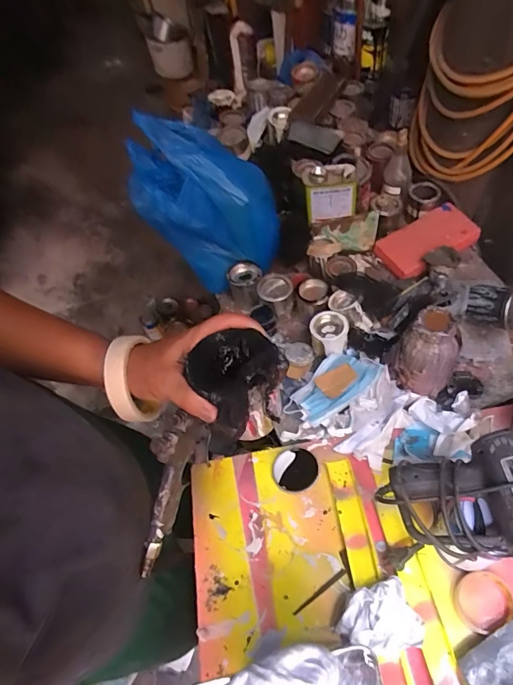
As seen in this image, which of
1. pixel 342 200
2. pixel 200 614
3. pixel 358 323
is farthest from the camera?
pixel 342 200

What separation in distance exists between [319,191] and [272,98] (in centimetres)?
44.0

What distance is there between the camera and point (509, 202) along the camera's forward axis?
48.26 inches

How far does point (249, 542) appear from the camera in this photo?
581 mm

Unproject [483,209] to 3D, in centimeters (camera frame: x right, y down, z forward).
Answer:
(76.7, -42.9, 130.5)

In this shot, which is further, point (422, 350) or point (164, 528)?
point (422, 350)

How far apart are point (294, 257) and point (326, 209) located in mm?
129

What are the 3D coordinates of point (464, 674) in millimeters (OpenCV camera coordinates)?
(270, 434, 404)

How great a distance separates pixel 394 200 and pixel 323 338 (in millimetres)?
429

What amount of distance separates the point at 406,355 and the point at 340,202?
0.39 m

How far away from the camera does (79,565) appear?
1.015 feet

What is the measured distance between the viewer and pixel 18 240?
2532 millimetres

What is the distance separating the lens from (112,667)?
0.49 meters

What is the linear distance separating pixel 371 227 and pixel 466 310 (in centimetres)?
30.9

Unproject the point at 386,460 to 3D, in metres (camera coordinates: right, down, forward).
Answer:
(0.227, 0.206, 0.627)

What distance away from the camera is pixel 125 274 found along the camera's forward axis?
2.30 metres

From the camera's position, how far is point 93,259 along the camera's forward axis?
93.76 inches

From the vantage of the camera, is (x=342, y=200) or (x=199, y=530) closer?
(x=199, y=530)

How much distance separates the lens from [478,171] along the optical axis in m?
1.09

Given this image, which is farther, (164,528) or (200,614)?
(200,614)

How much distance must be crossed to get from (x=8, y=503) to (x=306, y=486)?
437mm

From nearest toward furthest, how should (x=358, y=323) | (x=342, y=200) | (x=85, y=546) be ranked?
(x=85, y=546)
(x=358, y=323)
(x=342, y=200)

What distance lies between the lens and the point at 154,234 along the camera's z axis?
2.37 meters
